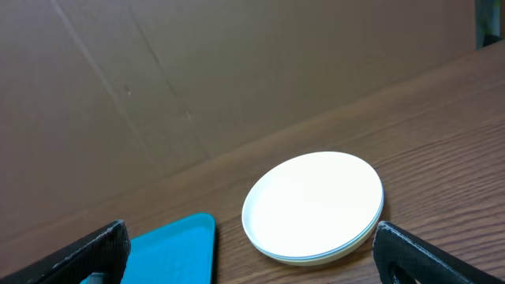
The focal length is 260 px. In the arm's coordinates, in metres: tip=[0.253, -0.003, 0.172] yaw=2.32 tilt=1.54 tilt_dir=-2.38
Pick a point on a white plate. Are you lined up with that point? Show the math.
White plate: pixel (312, 204)
Spot straight below the gripper: below the picture
Offset right in the picture ≈ 0.013 m
Offset up in the picture ≈ 0.204 m
Picture right, in the arm's axes = (cos(yaw), sin(yaw)) = (cos(2.32), sin(2.32)) = (-0.681, 0.732)
Picture up, in the arm's axes = (-sin(yaw), cos(yaw)) = (-0.732, -0.681)
Move = offset right * picture right + offset up * picture up = 0.013 * (-0.681, 0.732) + 0.204 * (-0.732, -0.681) = (-0.158, -0.129) m
Goal = tip + move = (0.253, -0.003) + (-0.158, -0.129) = (0.095, -0.132) m
Length of the move = sqrt((-0.158)^2 + (-0.129)^2) = 0.204 m
Lined up (within 0.02 m)? 0.204 >= 0.02, so no
